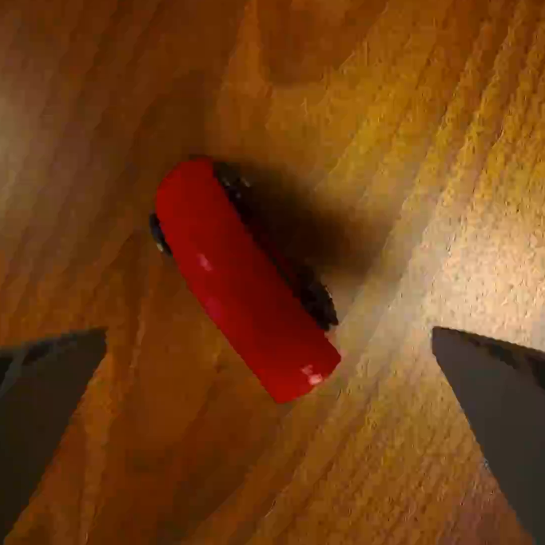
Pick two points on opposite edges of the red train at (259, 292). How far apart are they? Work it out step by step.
Real span ≈ 7.3 cm
Opposite edges: (169, 170), (324, 380)
Span in pixels = √((324 - 169)² + (380 - 170)²) = 261 px
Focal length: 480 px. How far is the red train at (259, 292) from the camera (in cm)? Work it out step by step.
Distance from the camera = focal length × real span / span in pixels = 480 × 7.3 / 261 = 13.4 cm
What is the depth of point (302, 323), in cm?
12.4
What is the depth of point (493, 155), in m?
0.154
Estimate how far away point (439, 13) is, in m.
0.151
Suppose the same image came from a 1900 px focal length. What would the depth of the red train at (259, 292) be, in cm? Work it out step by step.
Distance from the camera = focal length × real span / span in pixels = 1900 × 7.3 / 261 = 53.1 cm
